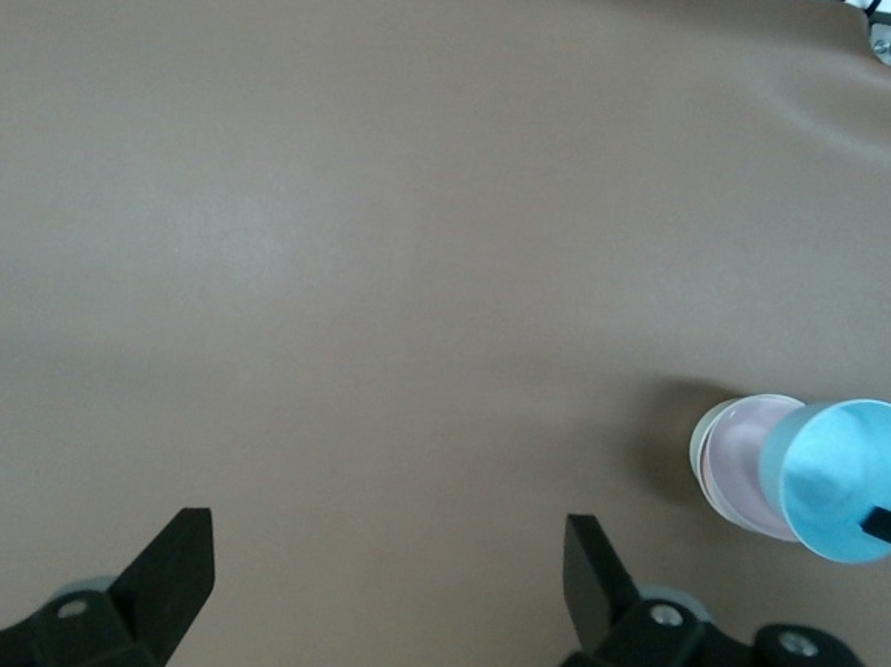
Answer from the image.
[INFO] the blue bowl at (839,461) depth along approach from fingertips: 253mm
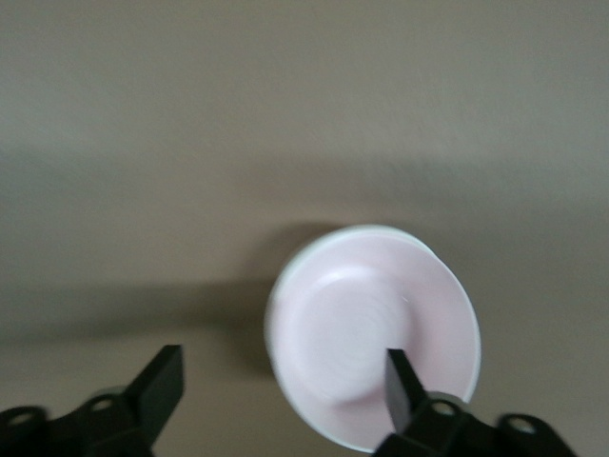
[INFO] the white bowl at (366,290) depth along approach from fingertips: 79mm
